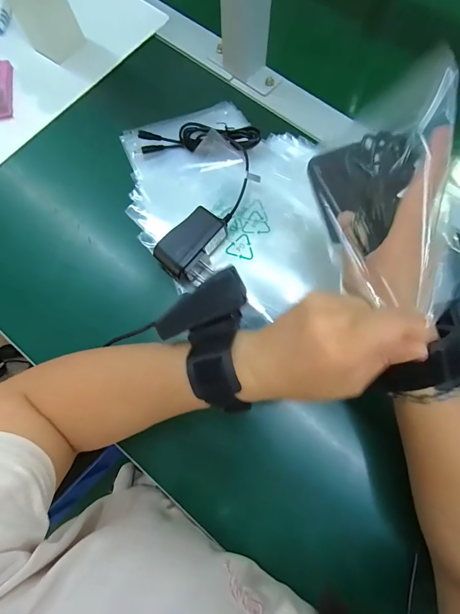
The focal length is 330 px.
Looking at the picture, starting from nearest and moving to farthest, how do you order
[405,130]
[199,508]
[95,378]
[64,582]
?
[64,582]
[405,130]
[95,378]
[199,508]

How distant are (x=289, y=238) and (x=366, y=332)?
19.9 cm

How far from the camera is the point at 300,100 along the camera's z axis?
42.5 centimetres

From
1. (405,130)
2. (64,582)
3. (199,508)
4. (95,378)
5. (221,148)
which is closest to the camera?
(64,582)

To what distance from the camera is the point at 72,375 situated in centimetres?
25.6

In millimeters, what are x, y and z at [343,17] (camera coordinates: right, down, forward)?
(231, -589, 678)

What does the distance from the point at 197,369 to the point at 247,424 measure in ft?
0.440

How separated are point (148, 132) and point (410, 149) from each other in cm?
29.5

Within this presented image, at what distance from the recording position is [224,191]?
378 mm

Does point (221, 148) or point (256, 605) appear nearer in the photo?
point (256, 605)

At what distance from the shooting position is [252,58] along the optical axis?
402 millimetres

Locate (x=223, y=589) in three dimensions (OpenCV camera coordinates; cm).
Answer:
(-0.4, 17.2, 19.8)

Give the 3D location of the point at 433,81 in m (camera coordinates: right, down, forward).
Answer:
(0.118, -0.130, 0.192)

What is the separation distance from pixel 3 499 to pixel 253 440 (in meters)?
0.217

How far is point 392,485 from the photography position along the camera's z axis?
1.029 feet

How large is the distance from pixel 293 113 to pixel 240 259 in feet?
0.717

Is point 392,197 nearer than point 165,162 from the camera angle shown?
Yes

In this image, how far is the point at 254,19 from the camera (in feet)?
1.212

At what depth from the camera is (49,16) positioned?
1.341ft

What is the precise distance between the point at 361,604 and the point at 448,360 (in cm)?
23.8

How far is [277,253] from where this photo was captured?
1.151 feet

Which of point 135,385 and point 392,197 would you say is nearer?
point 392,197

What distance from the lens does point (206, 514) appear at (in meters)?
0.297
